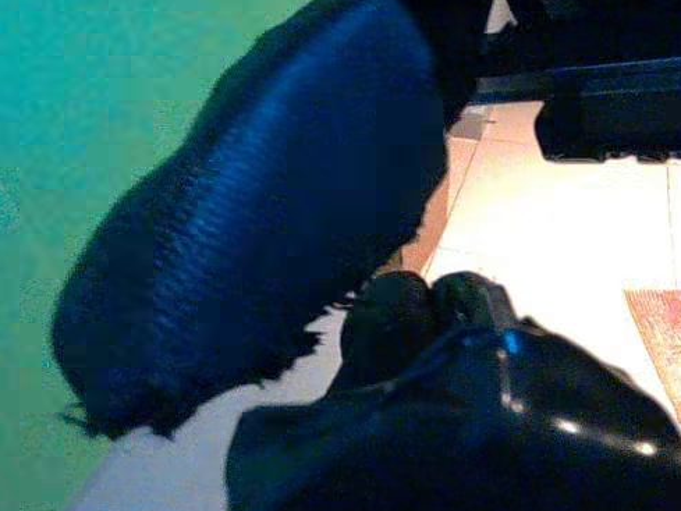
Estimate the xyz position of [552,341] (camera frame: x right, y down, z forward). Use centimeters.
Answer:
(2.6, 1.0, 6.7)

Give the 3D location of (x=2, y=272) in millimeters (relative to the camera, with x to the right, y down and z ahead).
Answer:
(-162, 8, 282)

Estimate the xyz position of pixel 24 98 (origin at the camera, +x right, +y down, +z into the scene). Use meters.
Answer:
(-0.148, -0.074, 0.275)

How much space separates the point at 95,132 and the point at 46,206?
0.160ft

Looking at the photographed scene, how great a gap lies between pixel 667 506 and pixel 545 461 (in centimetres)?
1.4

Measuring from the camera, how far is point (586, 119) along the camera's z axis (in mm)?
88

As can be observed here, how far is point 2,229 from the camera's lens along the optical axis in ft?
0.911

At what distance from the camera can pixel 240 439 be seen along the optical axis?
0.077 m

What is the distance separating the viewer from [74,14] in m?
0.290

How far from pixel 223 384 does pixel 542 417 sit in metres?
0.035

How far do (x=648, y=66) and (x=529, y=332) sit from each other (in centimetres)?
4.3

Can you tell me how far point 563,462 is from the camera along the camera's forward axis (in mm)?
56

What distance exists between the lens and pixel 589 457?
2.17 inches

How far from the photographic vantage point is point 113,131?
328 mm

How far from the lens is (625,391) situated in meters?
0.064

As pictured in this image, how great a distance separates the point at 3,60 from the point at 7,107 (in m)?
0.021

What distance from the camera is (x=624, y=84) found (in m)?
0.080
